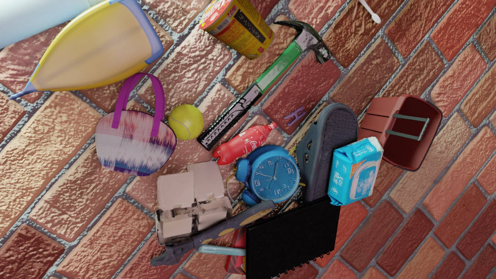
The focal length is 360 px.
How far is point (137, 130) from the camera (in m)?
0.577
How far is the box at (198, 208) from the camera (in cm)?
68.0
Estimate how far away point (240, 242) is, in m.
0.757
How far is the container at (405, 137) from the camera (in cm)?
72.7
